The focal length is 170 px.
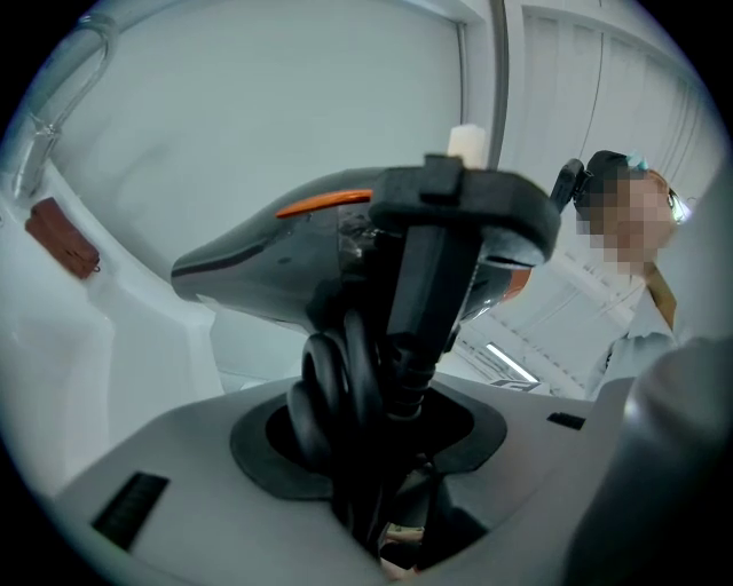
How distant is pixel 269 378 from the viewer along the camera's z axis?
3.310ft

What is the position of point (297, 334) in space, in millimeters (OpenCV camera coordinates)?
(-424, 268, 983)

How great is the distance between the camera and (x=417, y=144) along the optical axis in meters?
0.77

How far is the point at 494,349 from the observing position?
2.92 m

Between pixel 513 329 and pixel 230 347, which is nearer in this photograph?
pixel 230 347

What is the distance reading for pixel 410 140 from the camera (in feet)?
2.37

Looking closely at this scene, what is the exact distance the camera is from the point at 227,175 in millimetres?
350

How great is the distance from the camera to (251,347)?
29.88 inches

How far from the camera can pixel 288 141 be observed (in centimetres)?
40.8

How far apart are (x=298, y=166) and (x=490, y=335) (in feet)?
12.81

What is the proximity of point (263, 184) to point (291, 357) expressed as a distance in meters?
1.02

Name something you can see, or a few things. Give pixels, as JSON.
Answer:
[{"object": "coiled cord", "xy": [331, 389]}]

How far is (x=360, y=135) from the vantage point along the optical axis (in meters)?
0.55

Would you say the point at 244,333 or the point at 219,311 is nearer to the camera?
the point at 219,311

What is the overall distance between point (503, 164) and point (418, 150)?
35.87 inches

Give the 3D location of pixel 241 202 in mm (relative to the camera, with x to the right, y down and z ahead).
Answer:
(-383, -268, 421)

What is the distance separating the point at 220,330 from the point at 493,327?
3.78m
